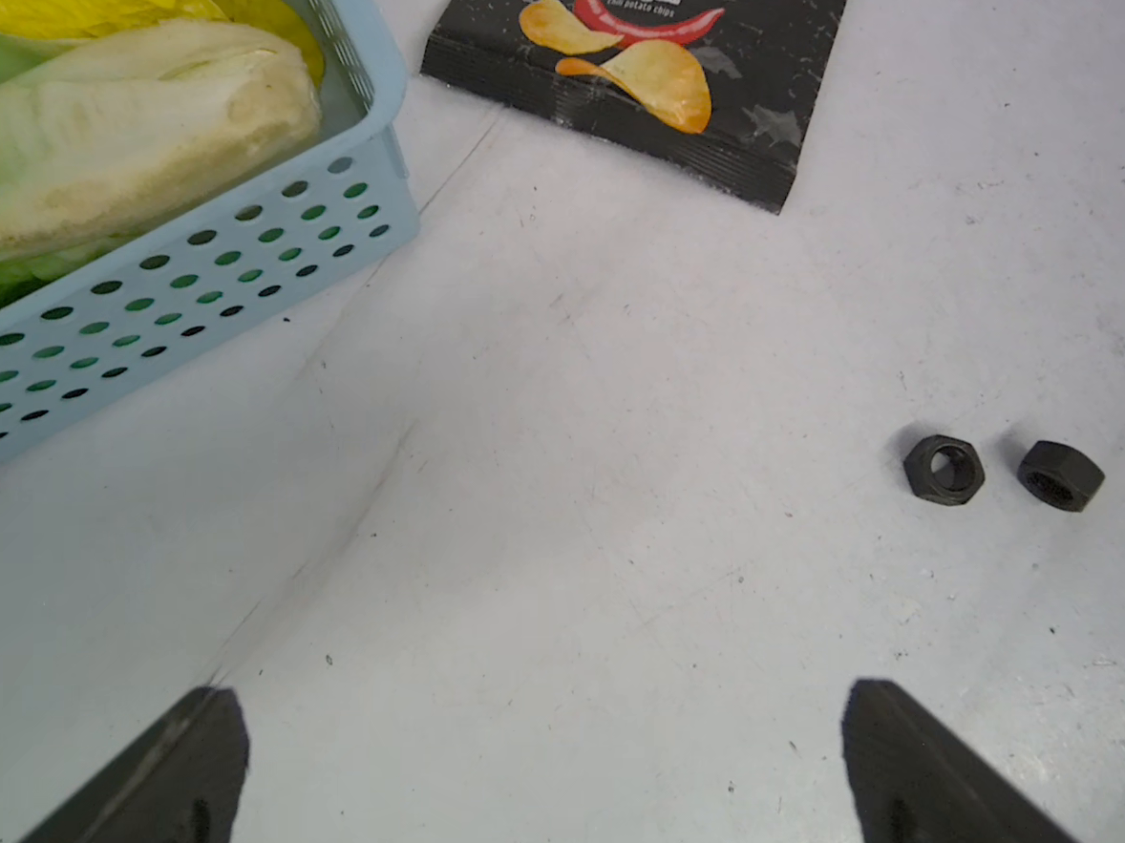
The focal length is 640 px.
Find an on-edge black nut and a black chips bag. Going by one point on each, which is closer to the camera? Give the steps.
On-edge black nut: pixel (946, 474), depth ≈ 22.7 cm
Black chips bag: pixel (641, 13), depth ≈ 26.5 cm
Depths: 22.7 < 26.5
Closer: on-edge black nut
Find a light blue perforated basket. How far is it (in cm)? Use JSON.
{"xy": [151, 287], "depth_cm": 19.7}
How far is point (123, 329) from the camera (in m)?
0.208
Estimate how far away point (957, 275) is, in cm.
24.7
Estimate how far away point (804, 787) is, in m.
0.207
